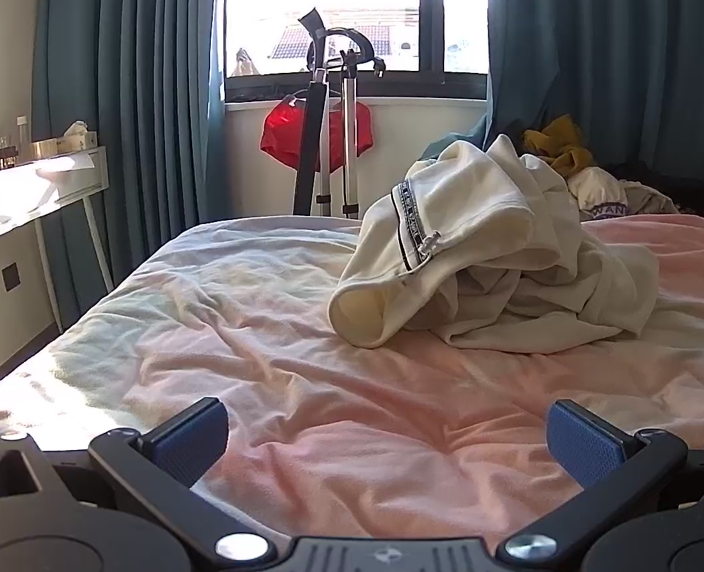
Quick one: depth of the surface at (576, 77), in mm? About 1637 millimetres
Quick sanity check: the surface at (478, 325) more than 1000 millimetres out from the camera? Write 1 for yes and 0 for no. 0
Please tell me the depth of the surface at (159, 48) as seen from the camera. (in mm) About 1690 millimetres
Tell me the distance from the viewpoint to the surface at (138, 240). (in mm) About 1924 millimetres
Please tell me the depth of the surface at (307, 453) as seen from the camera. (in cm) About 33.4 centimetres
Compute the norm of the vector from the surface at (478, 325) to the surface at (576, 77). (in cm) About 158.1 centimetres
